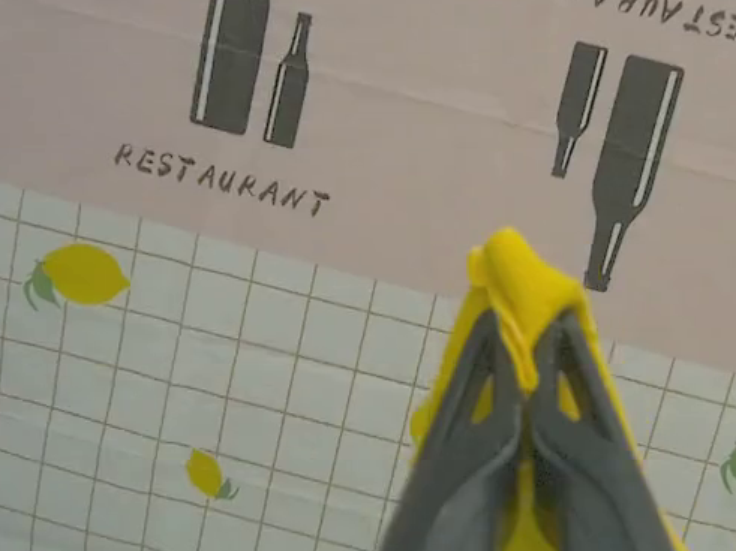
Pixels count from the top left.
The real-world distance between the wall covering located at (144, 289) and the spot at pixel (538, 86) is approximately 35.9 centimetres.
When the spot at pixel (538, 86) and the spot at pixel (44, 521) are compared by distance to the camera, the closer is the spot at pixel (538, 86).
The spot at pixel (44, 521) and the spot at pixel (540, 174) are 52.7 centimetres apart.
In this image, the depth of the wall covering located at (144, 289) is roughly 64.2 centimetres.
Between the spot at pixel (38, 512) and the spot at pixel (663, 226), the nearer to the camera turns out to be the spot at pixel (663, 226).
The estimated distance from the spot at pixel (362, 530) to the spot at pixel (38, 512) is 28.9 centimetres.
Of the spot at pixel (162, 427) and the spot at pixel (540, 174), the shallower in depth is the spot at pixel (540, 174).
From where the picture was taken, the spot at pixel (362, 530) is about 62.9 centimetres away.
